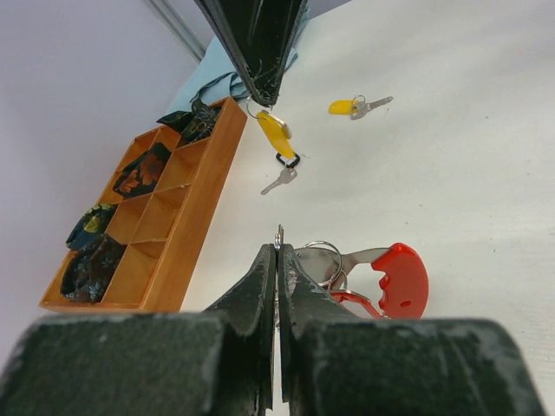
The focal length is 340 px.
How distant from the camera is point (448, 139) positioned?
32.3 cm

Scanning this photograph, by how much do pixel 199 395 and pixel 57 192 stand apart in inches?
25.45

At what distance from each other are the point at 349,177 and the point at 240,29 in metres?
0.214

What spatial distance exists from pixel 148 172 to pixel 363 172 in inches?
12.54

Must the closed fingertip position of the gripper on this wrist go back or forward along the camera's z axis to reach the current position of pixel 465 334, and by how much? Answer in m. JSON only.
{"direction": "back", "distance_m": 0.117}

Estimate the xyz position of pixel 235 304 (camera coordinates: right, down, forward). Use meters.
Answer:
(-0.012, 0.024, 0.083)

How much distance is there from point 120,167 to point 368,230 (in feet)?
1.648

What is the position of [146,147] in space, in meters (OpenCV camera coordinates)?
(-0.265, -0.116, 0.659)

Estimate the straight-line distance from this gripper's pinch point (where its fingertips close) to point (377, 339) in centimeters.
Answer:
11.8

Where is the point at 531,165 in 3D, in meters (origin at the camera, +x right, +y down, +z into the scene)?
(0.198, -0.034, 0.267)

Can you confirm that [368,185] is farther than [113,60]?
No

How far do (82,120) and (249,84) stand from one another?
529mm

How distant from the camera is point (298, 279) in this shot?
10.1 centimetres

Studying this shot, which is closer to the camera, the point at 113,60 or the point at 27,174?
the point at 27,174

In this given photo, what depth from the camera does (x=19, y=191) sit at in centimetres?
51.5

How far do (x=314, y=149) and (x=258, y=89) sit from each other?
0.738ft

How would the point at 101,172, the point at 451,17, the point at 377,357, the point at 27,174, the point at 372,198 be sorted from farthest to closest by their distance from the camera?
the point at 101,172 > the point at 27,174 > the point at 451,17 > the point at 372,198 > the point at 377,357

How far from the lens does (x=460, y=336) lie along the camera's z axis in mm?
32

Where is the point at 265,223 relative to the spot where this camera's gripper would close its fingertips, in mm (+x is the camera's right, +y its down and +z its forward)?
(-17, -1, 248)

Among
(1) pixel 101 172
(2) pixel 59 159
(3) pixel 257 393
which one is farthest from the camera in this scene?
(1) pixel 101 172

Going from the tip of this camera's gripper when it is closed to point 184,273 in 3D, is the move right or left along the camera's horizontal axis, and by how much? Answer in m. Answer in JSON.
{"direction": "left", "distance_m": 0.116}

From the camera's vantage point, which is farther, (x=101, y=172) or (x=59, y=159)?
(x=101, y=172)

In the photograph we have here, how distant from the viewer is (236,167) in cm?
49.8

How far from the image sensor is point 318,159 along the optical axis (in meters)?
0.409

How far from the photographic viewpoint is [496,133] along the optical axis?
11.80 inches

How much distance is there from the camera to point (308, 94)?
502mm

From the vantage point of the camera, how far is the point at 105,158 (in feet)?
2.071
